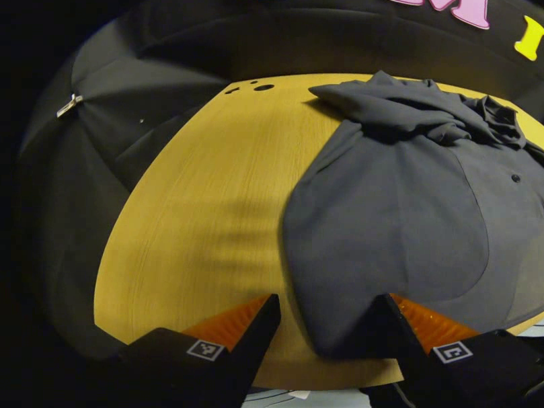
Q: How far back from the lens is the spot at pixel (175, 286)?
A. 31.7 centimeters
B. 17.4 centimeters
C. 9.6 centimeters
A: B. 17.4 centimeters
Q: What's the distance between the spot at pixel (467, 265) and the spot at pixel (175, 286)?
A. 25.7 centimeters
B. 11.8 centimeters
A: A. 25.7 centimeters
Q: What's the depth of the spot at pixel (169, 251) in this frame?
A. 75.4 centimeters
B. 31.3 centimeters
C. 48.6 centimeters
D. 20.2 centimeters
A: D. 20.2 centimeters
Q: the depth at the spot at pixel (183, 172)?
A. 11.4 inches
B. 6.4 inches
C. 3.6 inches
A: A. 11.4 inches
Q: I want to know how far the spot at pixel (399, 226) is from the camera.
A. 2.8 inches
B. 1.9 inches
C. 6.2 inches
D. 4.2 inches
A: C. 6.2 inches
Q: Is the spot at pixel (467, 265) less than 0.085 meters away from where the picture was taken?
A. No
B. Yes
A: A. No
